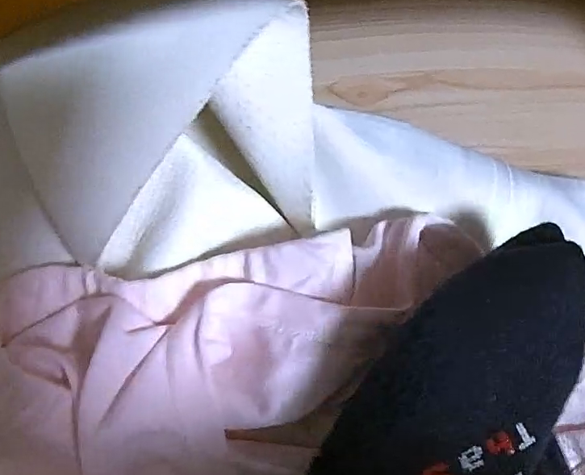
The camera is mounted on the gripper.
Could you estimate how far the dark navy sock at x=463, y=435 is from the camera? Measure in centimetres. about 9.2 cm
How far away does the surface at x=270, y=281 sit from the point where this was shot? Measure in centimetres. about 12.5 cm
Which is farther away in this picture, the surface at x=421, y=231 or the surface at x=542, y=97? the surface at x=542, y=97
How far does the camera sit from the surface at x=461, y=256? Measure in centimetres. about 12.8 cm
In this picture, how far from the camera is the surface at x=530, y=295? Measure in centimetres. about 10.2 cm
